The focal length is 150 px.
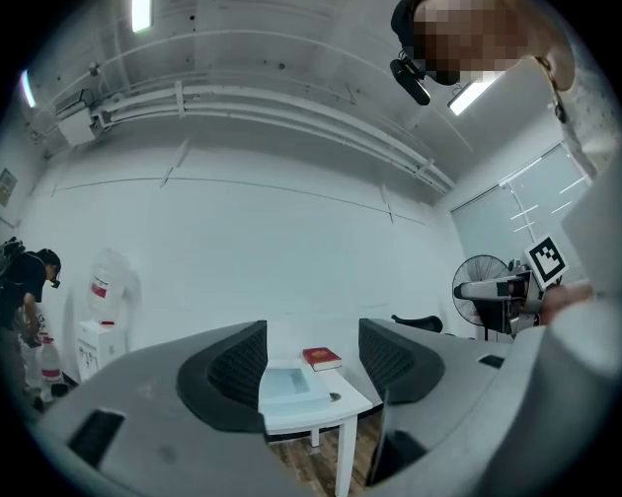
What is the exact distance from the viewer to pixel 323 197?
146.1cm

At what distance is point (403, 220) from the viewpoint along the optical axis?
5.962 feet

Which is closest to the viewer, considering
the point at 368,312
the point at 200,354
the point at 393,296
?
the point at 200,354

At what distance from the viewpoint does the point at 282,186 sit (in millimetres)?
1344

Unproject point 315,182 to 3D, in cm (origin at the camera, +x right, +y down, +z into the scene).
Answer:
(4.6, -69.7, 149.8)

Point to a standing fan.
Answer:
[481, 267]

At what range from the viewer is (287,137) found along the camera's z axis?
5.370 ft

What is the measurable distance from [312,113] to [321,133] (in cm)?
21.8

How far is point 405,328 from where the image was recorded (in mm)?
62

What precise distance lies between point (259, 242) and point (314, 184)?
2.762 feet

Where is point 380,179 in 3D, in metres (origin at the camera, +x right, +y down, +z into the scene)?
(1.027, -1.019, 1.969)

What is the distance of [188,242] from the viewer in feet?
3.017

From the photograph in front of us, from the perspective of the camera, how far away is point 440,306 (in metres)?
1.571

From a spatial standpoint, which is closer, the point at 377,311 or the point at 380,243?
the point at 377,311

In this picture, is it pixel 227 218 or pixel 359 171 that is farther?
pixel 359 171

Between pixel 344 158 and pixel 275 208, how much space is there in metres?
1.328

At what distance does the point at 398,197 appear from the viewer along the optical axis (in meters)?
1.977

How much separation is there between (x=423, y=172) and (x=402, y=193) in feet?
1.529
